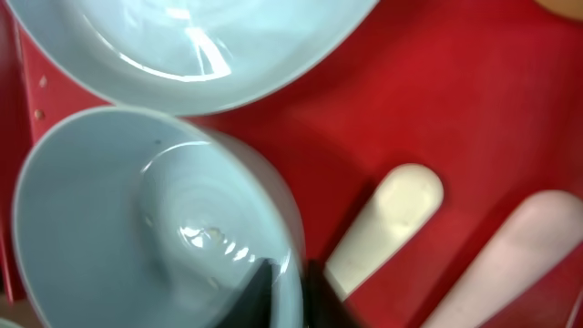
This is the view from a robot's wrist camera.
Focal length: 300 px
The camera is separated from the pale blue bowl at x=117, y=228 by 14.2 cm.
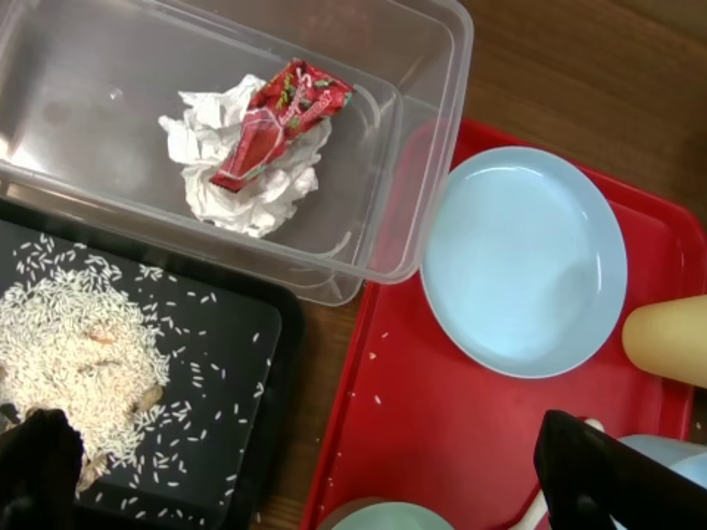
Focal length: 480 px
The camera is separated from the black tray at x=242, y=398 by 33.1 cm.
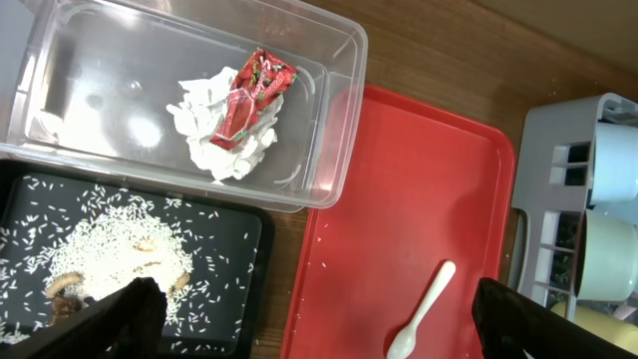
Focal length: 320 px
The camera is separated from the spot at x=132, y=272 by 33.8 cm.
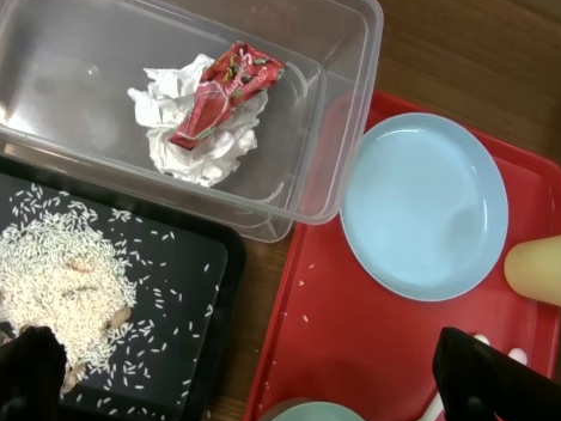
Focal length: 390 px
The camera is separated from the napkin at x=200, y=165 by 30.6 cm.
